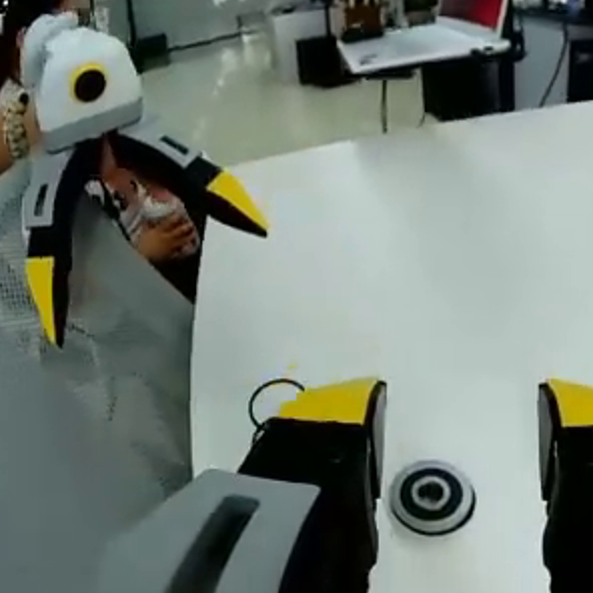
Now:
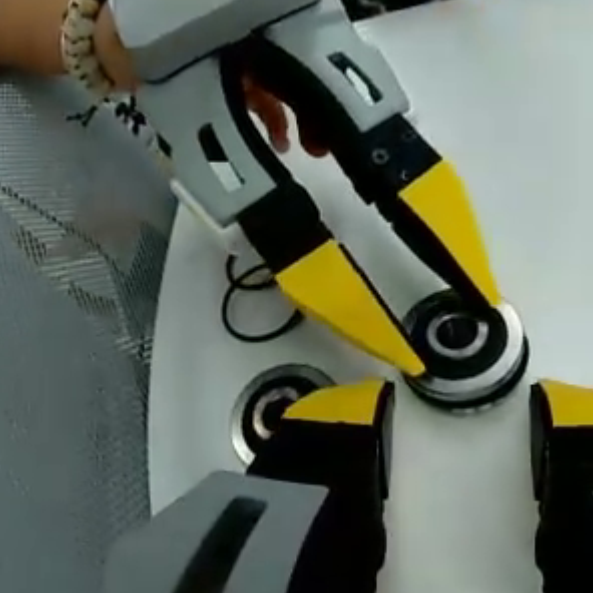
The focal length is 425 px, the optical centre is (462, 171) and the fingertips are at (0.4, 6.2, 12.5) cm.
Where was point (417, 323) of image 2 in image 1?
[405, 484]
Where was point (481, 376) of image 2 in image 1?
[447, 518]
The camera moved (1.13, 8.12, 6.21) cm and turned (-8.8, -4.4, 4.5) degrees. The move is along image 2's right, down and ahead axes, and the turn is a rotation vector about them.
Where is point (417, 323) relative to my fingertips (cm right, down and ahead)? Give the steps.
Match in image 1: (405, 484)
Lens distortion: too large to triangulate
Depth ≈ 13.1 cm
Right of the camera ≈ -1.5 cm
Down from the camera ≈ 4.9 cm
From the fingertips = (right, down, depth) - fingertips = (-1.5, 4.9, 13.1) - (0.4, 6.2, 12.5) = (-1.9, -1.3, 0.6) cm
Is that point where the fingertips would close? maybe
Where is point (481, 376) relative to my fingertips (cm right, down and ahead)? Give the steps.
Match in image 1: (447, 518)
Lens distortion: too large to triangulate
Depth ≈ 11.4 cm
Right of the camera ≈ 0.6 cm
Down from the camera ≈ 6.0 cm
From the fingertips = (right, down, depth) - fingertips = (0.6, 6.0, 11.4) - (0.4, 6.2, 12.5) = (0.2, -0.2, -1.1) cm
Is that point where the fingertips would close? yes
